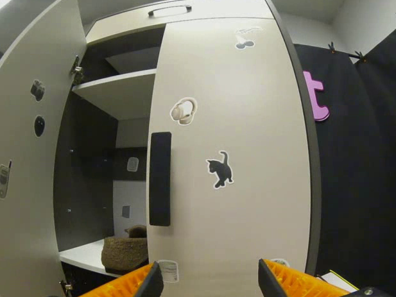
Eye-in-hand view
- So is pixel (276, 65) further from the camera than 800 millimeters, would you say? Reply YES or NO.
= NO.
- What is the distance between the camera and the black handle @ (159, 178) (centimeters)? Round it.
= 27
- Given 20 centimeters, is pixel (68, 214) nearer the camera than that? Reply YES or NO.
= NO.
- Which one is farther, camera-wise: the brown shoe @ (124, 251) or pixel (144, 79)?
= pixel (144, 79)
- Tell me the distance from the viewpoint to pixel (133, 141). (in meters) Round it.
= 0.64
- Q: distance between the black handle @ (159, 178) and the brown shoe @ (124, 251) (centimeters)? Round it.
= 17
